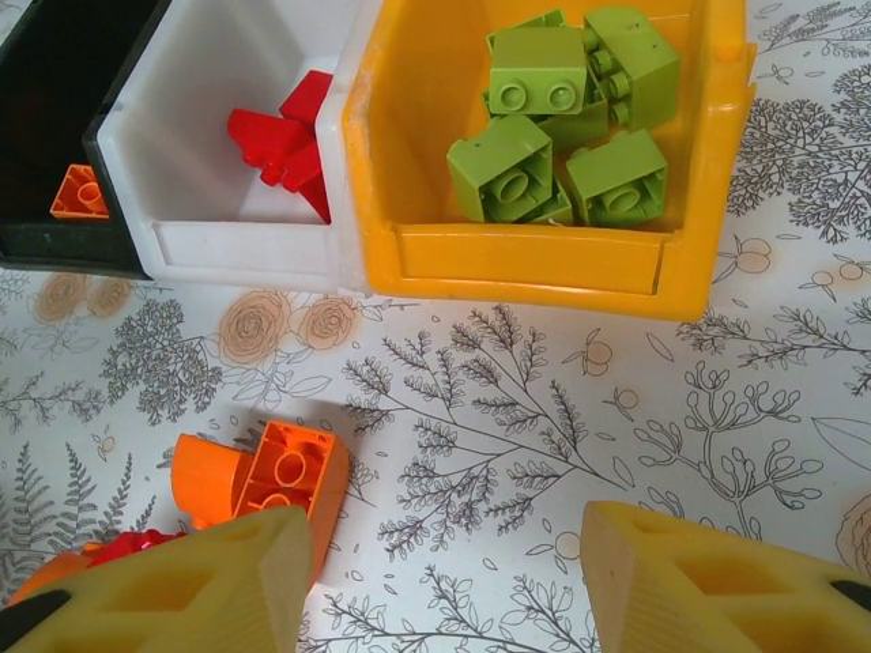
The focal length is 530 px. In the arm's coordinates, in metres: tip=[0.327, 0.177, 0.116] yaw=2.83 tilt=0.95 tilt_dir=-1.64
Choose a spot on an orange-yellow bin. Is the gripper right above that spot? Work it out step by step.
Orange-yellow bin: at (546, 257)
Going straight down, the gripper lands at: (539, 559)
Offset right in the image ≈ 0.019 m
Offset up in the image ≈ 0.089 m
Image right, in the arm's axes = (cos(yaw), sin(yaw)) = (cos(2.83), sin(2.83)) = (-0.952, 0.307)
Image up, in the arm's axes = (-sin(yaw), cos(yaw)) = (-0.307, -0.952)
Move = offset right × image right + offset up × image up = 0.019 × (-0.952, 0.307) + 0.089 × (-0.307, -0.952) = (-0.045, -0.079) m
New position = tip + move = (0.327, 0.177) + (-0.045, -0.079) = (0.282, 0.098) m
Distance to move = √((-0.045)² + (-0.079)²) = 0.091 m
Lined up (within 0.02 m)? 0.091 ≥ 0.02, so no
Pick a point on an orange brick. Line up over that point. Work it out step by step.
Orange brick: at (286, 483)
Going straight down, the gripper lands at: (539, 559)
Offset right in the image ≈ -0.086 m
Offset up in the image ≈ 0.027 m
Image right, in the arm's axes = (cos(yaw), sin(yaw)) = (cos(2.83), sin(2.83)) = (-0.952, 0.307)
Image up, in the arm's axes = (-sin(yaw), cos(yaw)) = (-0.307, -0.952)
Move = offset right × image right + offset up × image up = -0.086 × (-0.952, 0.307) + 0.027 × (-0.307, -0.952) = (0.074, -0.052) m
New position = tip + move = (0.327, 0.177) + (0.074, -0.052) = (0.401, 0.125) m
Distance to move = √(0.074² + (-0.052)²) = 0.090 m
Lined up before moving (within 0.02 m)? 0.090 ≥ 0.02, so no
